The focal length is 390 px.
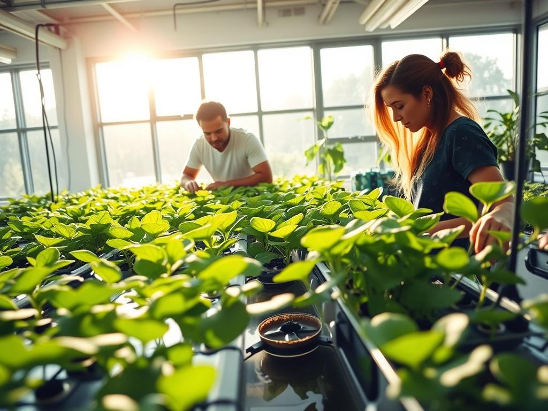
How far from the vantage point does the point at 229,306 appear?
0.42 m

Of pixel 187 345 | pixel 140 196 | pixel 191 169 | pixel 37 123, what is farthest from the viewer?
pixel 37 123

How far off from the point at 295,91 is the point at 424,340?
650 cm

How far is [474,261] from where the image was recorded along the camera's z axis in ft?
1.56

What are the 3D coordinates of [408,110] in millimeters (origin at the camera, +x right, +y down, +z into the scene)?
(522, -370, 1518)

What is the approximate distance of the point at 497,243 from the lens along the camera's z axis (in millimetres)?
717

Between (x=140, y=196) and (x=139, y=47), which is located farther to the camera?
(x=139, y=47)

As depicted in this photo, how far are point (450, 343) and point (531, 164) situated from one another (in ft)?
20.4

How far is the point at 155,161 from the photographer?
6.55 metres

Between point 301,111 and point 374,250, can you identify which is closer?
point 374,250

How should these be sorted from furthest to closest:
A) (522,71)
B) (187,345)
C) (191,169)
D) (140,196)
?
(191,169) → (140,196) → (522,71) → (187,345)

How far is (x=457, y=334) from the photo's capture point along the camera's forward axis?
0.30 metres

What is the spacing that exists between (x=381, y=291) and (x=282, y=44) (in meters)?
6.33

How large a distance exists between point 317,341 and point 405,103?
115 cm

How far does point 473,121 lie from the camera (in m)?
1.44

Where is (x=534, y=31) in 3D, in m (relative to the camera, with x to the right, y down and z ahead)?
(3.97, -2.66, 5.95)

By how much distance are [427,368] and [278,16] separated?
6.43 meters

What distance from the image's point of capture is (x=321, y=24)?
5984 millimetres

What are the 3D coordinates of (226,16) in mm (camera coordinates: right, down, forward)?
(-729, -2904, 6000)

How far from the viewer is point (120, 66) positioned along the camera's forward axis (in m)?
6.42

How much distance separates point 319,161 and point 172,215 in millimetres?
5606

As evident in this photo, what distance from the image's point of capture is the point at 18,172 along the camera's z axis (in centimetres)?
687

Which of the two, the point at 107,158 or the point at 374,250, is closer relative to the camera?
the point at 374,250
